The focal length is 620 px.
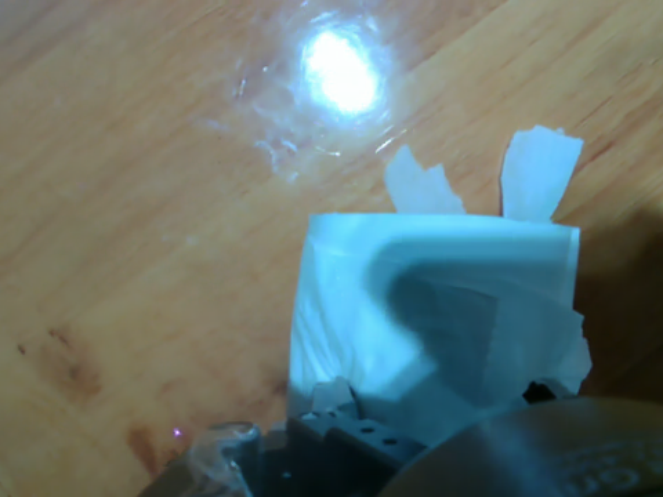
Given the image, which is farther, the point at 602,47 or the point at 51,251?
the point at 51,251

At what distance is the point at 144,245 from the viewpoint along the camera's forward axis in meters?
0.314

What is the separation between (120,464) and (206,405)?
0.057 metres

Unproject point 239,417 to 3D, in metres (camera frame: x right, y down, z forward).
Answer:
(-0.048, 0.088, 0.323)

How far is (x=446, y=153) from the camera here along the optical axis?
302mm

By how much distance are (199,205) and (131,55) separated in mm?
78

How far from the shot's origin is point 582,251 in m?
0.304

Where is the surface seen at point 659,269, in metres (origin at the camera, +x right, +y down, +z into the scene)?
(0.157, 0.010, 0.304)

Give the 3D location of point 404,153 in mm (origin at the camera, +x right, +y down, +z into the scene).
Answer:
(35, -46, 303)

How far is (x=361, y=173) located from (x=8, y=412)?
0.223m

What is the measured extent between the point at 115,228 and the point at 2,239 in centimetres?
5.9

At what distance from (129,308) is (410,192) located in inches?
6.07

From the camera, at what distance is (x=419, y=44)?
0.296 meters

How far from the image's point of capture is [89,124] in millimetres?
308

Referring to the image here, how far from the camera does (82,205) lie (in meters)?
0.313

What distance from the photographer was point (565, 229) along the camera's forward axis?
11.83 inches

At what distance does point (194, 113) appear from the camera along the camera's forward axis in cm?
30.5

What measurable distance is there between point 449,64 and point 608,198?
0.324 ft

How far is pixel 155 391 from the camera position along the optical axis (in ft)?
1.062
